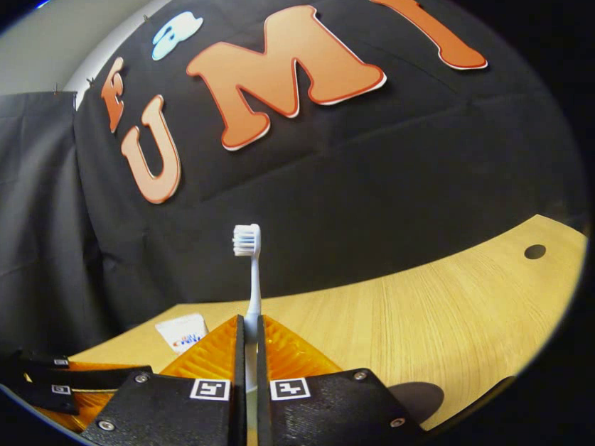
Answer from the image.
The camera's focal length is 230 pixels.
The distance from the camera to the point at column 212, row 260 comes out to 0.566 metres.
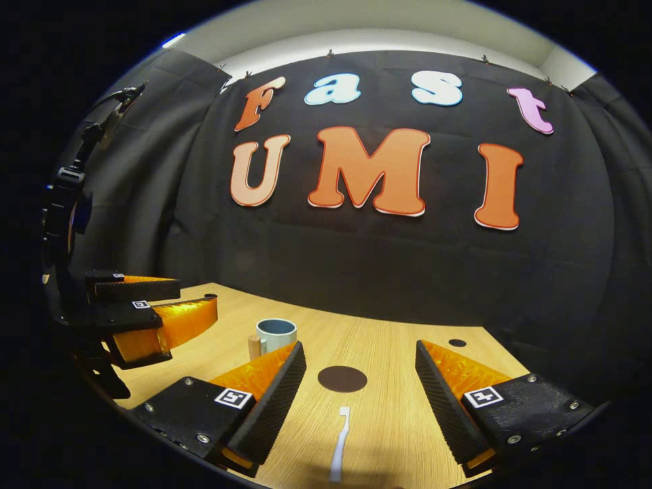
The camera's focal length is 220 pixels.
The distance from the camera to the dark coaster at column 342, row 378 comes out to 0.334 metres.
